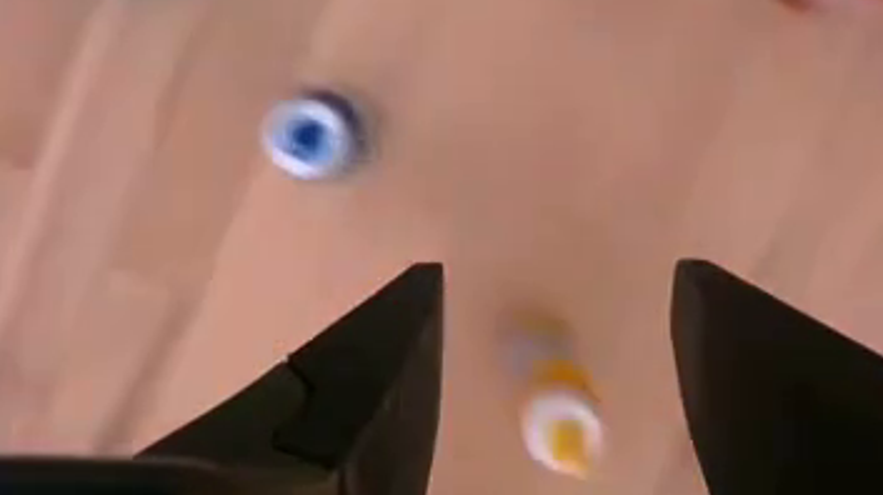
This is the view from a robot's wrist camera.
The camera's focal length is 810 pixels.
Question: Work out how much the end effector should move sideways and vertically to point at the orange bottle at column 559, row 413. Measure in cm. A rough figure will do. Don't use digits.
Answer: right: three centimetres and down: thirteen centimetres

Question: what depth is the orange bottle at column 559, row 413 at
Measure in cm. A rough figure will do. Don't use digits.
Answer: thirty centimetres

